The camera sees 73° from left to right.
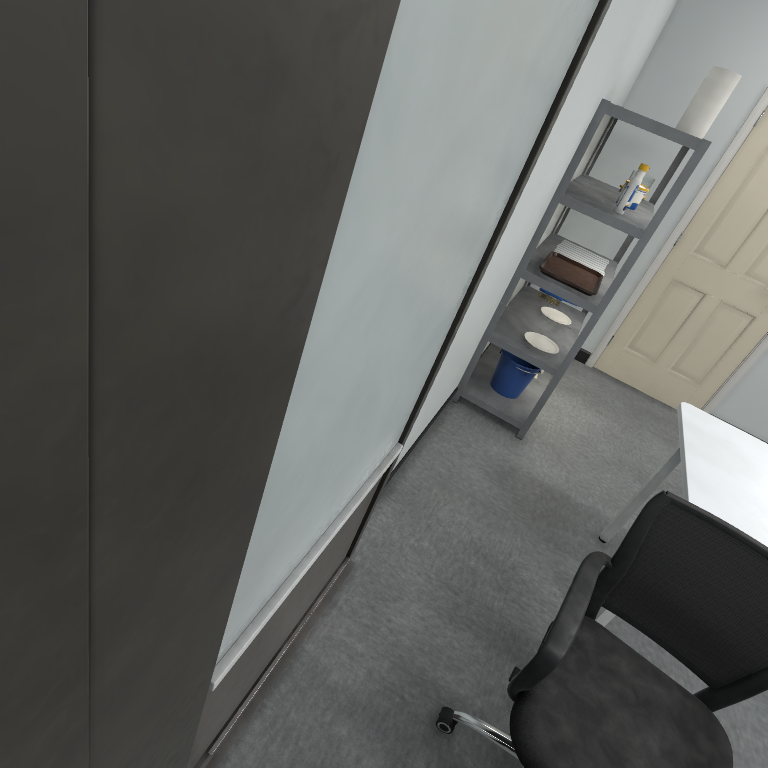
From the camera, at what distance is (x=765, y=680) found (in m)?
1.244

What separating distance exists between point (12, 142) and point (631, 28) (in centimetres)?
226.3

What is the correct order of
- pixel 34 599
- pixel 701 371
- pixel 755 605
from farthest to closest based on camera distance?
pixel 701 371 → pixel 755 605 → pixel 34 599

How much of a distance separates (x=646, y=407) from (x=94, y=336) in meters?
4.005

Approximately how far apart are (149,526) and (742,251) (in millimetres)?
3868

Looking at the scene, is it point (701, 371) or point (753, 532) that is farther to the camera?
point (701, 371)

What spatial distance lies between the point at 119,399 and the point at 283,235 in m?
0.149

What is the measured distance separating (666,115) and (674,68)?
0.244m

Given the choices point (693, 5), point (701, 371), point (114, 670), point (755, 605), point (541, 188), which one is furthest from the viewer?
point (701, 371)

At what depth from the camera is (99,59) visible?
185 millimetres

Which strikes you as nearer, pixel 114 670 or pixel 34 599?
pixel 34 599

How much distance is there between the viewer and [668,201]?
2138 millimetres

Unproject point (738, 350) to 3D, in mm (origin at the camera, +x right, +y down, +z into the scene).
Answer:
(2373, -224, 3496)

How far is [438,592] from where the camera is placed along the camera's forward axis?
1924 mm

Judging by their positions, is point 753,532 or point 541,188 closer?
point 753,532

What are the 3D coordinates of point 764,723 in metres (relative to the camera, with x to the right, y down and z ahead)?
(1.402, 1.251, 1.924)

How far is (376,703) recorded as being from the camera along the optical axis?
1.547m

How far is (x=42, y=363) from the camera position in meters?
0.220

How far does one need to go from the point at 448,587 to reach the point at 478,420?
1136 mm

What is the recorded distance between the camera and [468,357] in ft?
8.722

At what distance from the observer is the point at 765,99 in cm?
292.0

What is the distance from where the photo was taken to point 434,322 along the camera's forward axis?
1.081m

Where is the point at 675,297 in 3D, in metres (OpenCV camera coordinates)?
(1.972, -0.585, 3.532)
